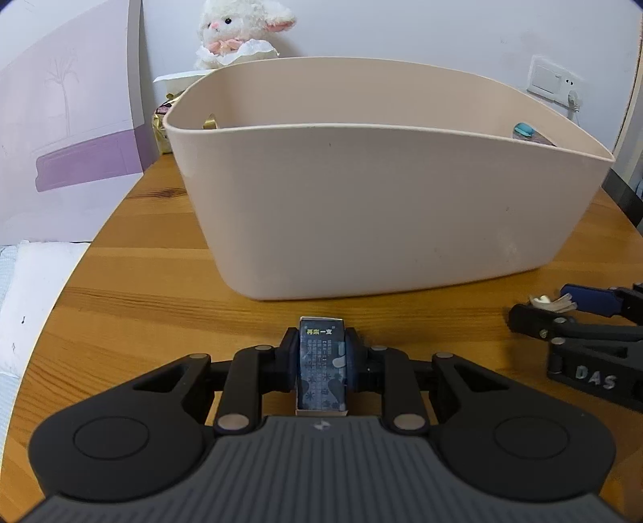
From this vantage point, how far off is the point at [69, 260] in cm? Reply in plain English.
Somewhere near 55.7 cm.
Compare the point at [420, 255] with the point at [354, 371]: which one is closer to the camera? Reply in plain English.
The point at [354, 371].
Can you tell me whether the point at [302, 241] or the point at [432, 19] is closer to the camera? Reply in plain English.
The point at [302, 241], it seems.
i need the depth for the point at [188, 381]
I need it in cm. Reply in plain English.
The depth is 7.6 cm.
